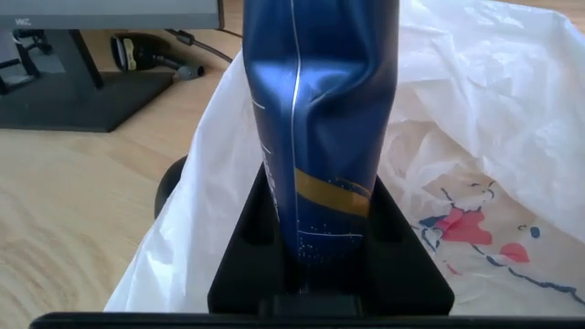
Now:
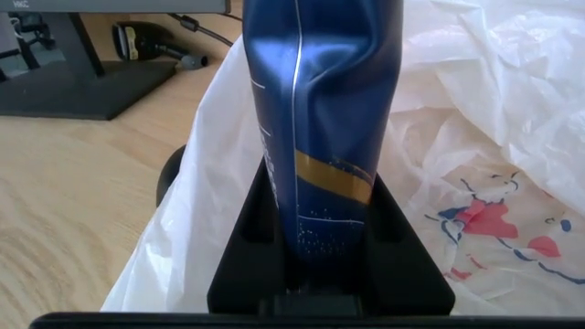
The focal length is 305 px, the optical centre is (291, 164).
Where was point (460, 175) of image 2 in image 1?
[440, 184]
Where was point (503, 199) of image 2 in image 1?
[480, 207]
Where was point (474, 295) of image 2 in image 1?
hidden
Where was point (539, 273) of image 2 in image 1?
[508, 278]
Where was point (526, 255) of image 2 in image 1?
[498, 261]
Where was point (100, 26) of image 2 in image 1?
[98, 38]
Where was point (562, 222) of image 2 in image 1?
[532, 229]
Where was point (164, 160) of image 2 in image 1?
[162, 172]
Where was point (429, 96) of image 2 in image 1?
[409, 111]
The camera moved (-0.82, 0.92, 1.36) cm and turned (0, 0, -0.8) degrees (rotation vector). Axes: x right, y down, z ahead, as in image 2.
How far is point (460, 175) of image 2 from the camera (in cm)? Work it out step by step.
In image 1: (440, 184)
Lens distortion: small
Without the rotation = (440, 184) rotated by (0, 0, 0.8) degrees = (440, 186)
Disparity in x = 440 - 460 = -20 px
Pixels from centre = 440 - 291 = 149 px
Depth = (focal length × move right - pixels from centre × move ahead) / disparity = (305 × (-0.82) - 149 × 1.36) / (-20) = (-250.1 - 202.64) / (-20) = -452.74 / (-20) = 22.6 cm
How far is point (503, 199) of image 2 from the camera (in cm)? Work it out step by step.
In image 1: (480, 207)
Lens distortion: small
Without the rotation = (480, 207) rotated by (0, 0, 0.8) degrees = (479, 210)
Disparity in x = 479 - 503 = -24 px
Pixels from centre = 479 - 291 = 188 px
Depth = (focal length × move right - pixels from centre × move ahead) / disparity = (305 × (-0.82) - 188 × 1.36) / (-24) = (-250.1 - 255.68) / (-24) = -505.78 / (-24) = 21.1 cm
